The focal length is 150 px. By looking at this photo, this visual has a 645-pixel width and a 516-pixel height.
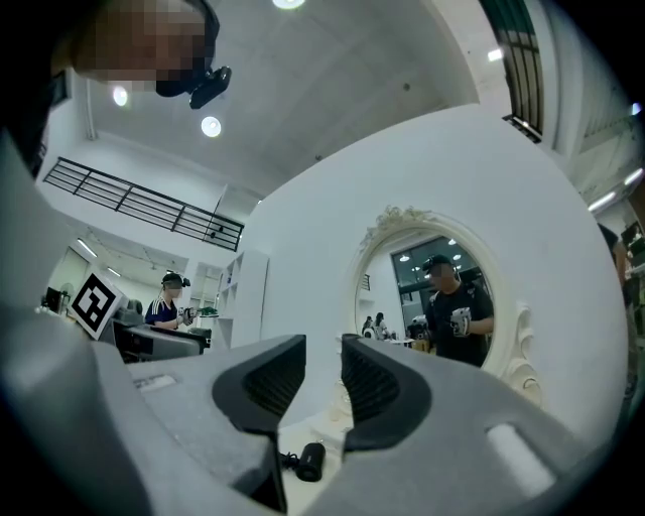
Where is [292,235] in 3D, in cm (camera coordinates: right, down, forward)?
(-25.6, -17.5, 122.6)

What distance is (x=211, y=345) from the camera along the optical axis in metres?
1.504

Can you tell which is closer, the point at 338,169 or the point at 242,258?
the point at 338,169

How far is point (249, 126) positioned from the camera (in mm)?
3189

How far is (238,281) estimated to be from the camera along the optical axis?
1219mm

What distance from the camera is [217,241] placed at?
338.3 centimetres

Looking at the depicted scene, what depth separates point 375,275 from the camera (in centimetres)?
57.7

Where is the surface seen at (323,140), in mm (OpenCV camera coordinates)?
(-29, -3437, 3868)

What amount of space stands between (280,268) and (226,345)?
1222 millimetres

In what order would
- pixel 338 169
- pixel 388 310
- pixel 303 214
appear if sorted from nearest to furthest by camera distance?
1. pixel 388 310
2. pixel 338 169
3. pixel 303 214

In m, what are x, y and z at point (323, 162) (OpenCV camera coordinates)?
(-0.009, -0.887, 1.303)

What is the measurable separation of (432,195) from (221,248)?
12.610ft

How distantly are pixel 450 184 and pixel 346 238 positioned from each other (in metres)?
0.507

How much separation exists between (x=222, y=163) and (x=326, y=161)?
4.590 m

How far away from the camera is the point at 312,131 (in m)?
3.618

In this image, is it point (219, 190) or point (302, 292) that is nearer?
point (302, 292)

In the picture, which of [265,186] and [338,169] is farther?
[265,186]

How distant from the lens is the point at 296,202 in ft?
4.607

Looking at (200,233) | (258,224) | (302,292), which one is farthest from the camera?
(200,233)

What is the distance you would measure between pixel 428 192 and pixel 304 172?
1.416m

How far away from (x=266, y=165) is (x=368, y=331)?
537.1cm

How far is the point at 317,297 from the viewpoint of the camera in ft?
2.520

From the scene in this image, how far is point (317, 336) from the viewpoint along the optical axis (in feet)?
2.224
